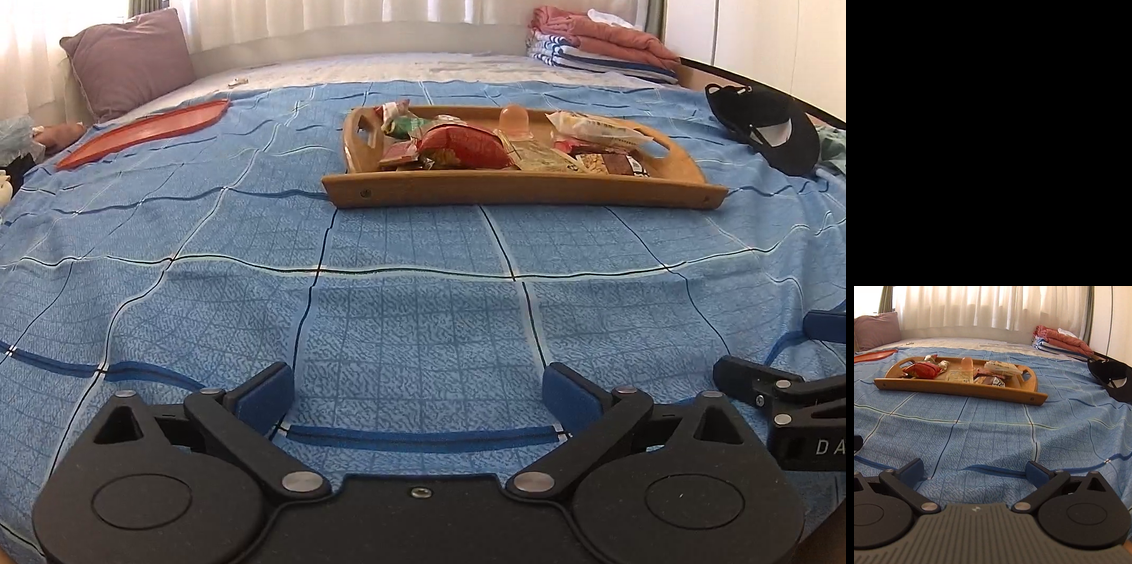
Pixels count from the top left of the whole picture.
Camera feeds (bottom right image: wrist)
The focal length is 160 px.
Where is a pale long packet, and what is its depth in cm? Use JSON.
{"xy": [1003, 368], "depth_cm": 36.4}
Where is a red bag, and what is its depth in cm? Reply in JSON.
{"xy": [923, 370], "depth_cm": 31.7}
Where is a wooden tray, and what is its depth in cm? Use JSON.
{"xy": [957, 388], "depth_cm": 29.4}
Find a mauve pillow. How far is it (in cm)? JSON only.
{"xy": [877, 330], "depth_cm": 113.7}
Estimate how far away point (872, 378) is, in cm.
36.1
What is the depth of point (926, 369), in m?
0.317
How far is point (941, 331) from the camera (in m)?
1.523
